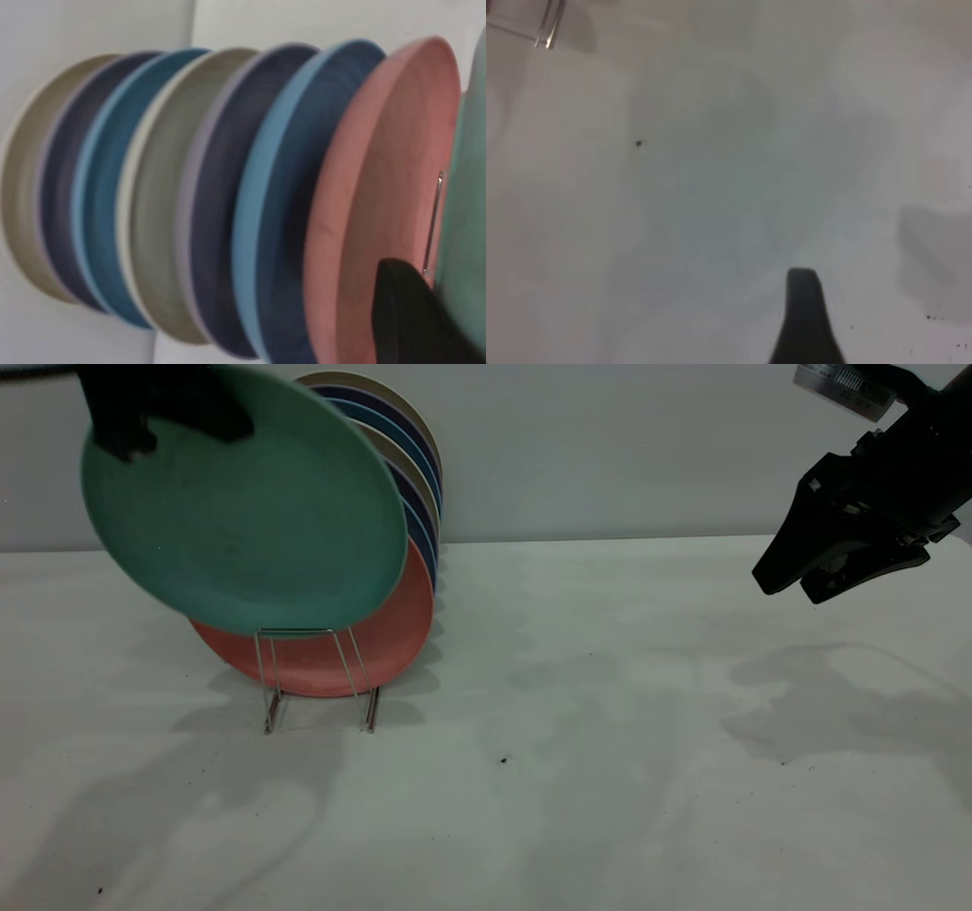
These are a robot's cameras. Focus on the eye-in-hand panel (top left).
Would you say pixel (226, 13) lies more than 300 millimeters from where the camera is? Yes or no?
Yes
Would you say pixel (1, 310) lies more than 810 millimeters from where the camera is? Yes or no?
No
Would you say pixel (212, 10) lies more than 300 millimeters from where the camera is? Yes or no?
Yes
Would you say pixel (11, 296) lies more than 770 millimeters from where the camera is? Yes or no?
No
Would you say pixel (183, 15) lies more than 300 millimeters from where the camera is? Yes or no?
Yes
